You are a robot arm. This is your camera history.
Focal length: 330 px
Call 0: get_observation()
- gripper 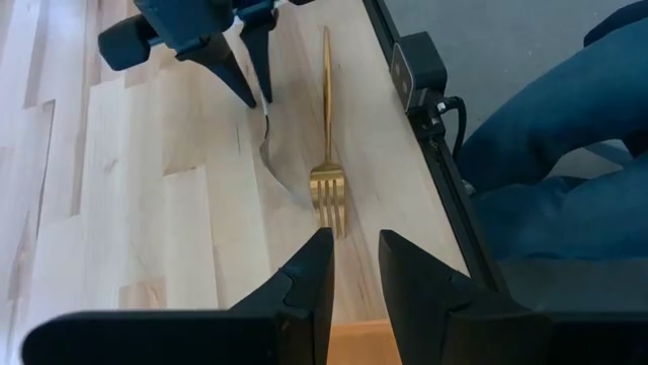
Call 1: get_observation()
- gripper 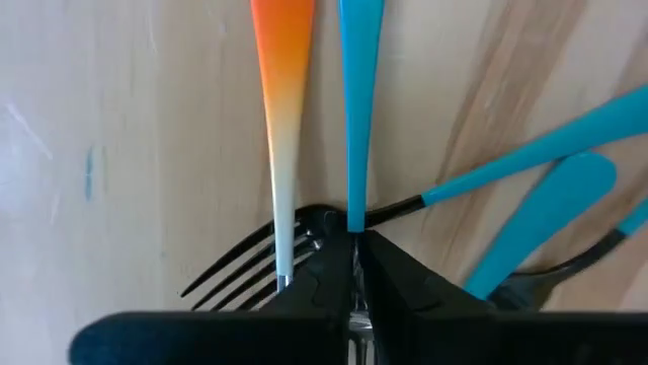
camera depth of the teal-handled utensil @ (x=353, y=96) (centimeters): 9.0
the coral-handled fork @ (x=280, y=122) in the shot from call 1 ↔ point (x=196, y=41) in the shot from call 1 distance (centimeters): 3.1
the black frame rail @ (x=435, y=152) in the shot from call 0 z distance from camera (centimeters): 26.0
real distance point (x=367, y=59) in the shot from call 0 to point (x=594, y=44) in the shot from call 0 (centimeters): 49.4
